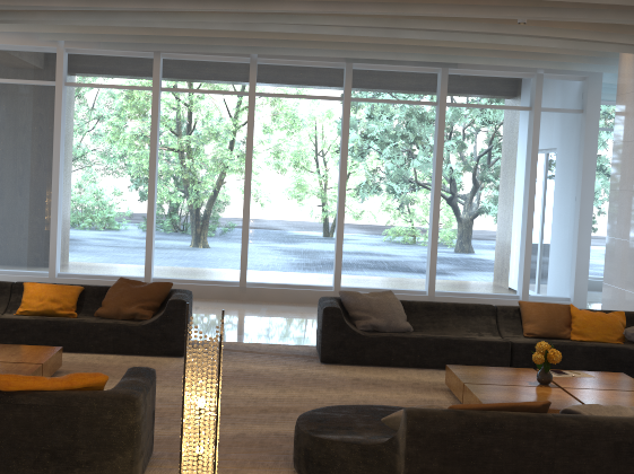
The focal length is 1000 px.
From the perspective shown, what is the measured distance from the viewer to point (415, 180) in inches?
582

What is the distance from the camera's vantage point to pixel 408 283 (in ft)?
48.8

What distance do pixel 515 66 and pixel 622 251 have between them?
2.94m

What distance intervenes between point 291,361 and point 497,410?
14.4ft

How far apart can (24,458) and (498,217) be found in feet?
34.4

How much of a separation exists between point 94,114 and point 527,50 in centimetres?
616

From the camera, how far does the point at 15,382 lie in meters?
5.42

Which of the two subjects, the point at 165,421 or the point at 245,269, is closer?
the point at 165,421

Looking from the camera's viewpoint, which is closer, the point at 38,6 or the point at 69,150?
the point at 38,6

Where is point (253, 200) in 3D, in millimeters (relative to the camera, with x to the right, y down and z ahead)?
(-930, -539, 14672)

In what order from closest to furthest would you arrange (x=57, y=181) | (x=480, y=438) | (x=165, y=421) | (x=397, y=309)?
(x=480, y=438) < (x=165, y=421) < (x=397, y=309) < (x=57, y=181)

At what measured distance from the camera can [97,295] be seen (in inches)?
408

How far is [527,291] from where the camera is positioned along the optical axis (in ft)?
48.4

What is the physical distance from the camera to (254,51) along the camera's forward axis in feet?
45.5

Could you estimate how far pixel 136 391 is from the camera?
5647 millimetres

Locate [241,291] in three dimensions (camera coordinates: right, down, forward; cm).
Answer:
(-110, 80, 1452)

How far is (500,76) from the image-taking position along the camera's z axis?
1472cm

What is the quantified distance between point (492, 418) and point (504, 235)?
31.4 ft

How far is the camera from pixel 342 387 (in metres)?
8.80

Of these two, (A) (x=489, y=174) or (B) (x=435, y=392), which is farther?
(A) (x=489, y=174)

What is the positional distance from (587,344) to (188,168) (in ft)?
22.2

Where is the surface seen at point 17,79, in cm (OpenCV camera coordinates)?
(-431, -227, 1430)

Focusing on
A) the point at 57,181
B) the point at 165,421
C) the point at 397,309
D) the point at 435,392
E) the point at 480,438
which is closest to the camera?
the point at 480,438
